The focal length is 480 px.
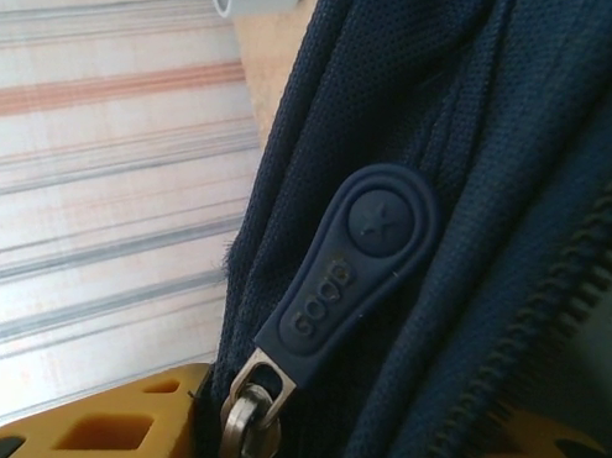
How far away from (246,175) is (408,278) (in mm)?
681

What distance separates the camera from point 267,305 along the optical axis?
3.05 inches

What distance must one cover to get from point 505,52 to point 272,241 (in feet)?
0.139

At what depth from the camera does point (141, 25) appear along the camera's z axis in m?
0.678

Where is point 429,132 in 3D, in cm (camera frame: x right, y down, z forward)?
(1.8, -1.4, 7.0)

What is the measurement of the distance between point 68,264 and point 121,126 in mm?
205

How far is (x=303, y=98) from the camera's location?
0.073m

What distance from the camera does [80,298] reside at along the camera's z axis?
25.72 inches

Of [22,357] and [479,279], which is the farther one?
[22,357]

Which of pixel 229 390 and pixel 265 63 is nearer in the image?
pixel 229 390

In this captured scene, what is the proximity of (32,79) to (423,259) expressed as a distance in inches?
28.17

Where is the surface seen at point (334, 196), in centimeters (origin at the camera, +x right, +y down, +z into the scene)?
(0.4, -0.5, 6.9)

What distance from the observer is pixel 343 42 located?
2.74 inches

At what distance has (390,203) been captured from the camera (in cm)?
6.5

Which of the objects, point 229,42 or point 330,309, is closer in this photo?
point 330,309

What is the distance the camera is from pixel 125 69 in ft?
2.202

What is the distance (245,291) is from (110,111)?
0.666 m

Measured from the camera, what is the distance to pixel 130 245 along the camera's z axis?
0.675 meters

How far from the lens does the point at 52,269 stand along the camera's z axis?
64.1 centimetres

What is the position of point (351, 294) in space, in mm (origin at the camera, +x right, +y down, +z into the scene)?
(6, 9, 67)

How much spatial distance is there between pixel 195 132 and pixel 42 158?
0.211 meters
